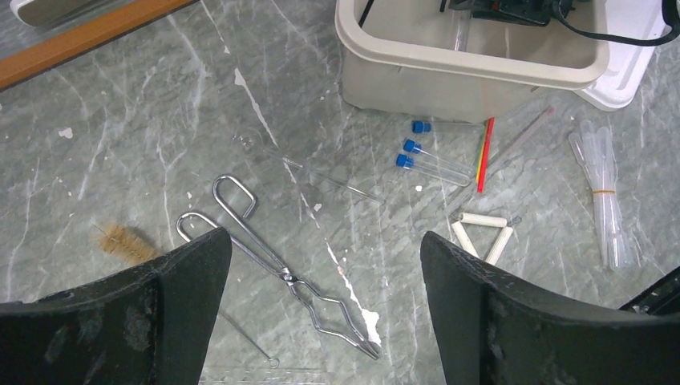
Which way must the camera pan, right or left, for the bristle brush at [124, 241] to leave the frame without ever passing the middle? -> right
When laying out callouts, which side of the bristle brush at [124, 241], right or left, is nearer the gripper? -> right
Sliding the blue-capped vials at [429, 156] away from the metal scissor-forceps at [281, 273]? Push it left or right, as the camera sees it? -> right
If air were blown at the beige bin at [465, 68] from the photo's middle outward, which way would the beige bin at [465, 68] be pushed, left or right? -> right
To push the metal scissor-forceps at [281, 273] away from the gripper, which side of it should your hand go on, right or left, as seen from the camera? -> right
